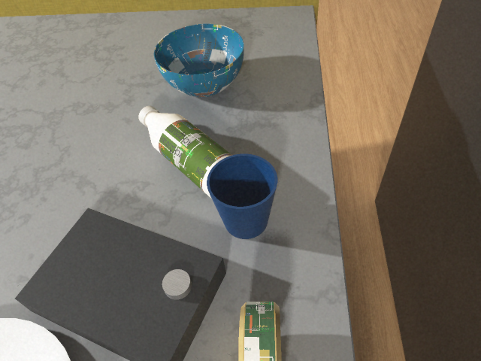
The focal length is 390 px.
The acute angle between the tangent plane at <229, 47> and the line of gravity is 22°.
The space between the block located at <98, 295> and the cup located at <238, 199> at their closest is 4.2 centimeters.
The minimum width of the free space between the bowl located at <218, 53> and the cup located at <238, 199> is 18.0 centimeters.
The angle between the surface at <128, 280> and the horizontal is 0°.
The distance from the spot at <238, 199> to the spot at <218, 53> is 31.3 centimeters.
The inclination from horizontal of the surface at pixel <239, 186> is 81°.
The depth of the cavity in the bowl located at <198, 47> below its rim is 6.7 centimeters.
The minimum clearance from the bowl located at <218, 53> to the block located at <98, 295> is 23.5 centimeters.
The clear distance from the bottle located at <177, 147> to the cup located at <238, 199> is 0.7 centimeters.
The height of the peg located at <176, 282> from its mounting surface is 1.0 centimeters.
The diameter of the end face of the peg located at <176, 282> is 2.9 centimeters.
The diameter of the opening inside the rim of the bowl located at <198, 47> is 14.2 centimeters.
